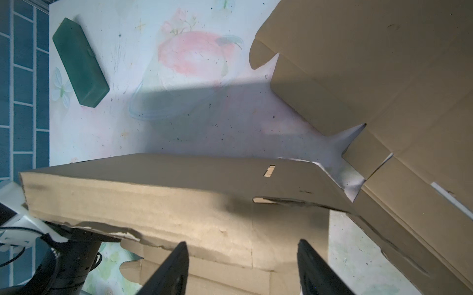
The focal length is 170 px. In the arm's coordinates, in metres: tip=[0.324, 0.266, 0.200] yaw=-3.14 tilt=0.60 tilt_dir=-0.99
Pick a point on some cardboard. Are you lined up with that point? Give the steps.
Cardboard: pixel (158, 200)
Where the gripper would land if it went straight down: (249, 233)
Gap right in the image ≈ -0.074 m
Gap up in the image ≈ 0.016 m
Image right, in the arm's axes = (cos(yaw), sin(yaw)) = (cos(-3.14), sin(-3.14)) = (-1.000, -0.002)
Image up, in the arm's axes = (-sin(yaw), cos(yaw)) = (0.002, -1.000)
Move = gap right × image right + gap up × image up = -0.074 × (-1.000, -0.002) + 0.016 × (0.002, -1.000) = (0.074, -0.016) m
Target = tip + move = (0.324, 0.266) + (0.074, -0.016) = (0.398, 0.250) m
Distance to move = √(0.074² + (-0.016)²) = 0.076 m
Lined up (within 0.02 m)? 0.076 ≥ 0.02, so no
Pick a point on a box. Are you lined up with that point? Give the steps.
Box: pixel (375, 64)
Where the gripper would land if it went straight down: (249, 233)
Gap right in the image ≈ 0.127 m
Gap up in the image ≈ 0.165 m
Image right, in the arm's axes = (cos(yaw), sin(yaw)) = (cos(-3.14), sin(-3.14)) = (-1.000, -0.002)
Image up, in the arm's axes = (-sin(yaw), cos(yaw)) = (0.002, -1.000)
Move = gap right × image right + gap up × image up = 0.127 × (-1.000, -0.002) + 0.165 × (0.002, -1.000) = (-0.127, -0.165) m
Target = tip + move = (0.324, 0.266) + (-0.127, -0.165) = (0.197, 0.101) m
Distance to move = √((-0.127)² + (-0.165)²) = 0.208 m
Lined up (within 0.02 m)? 0.208 ≥ 0.02, so no
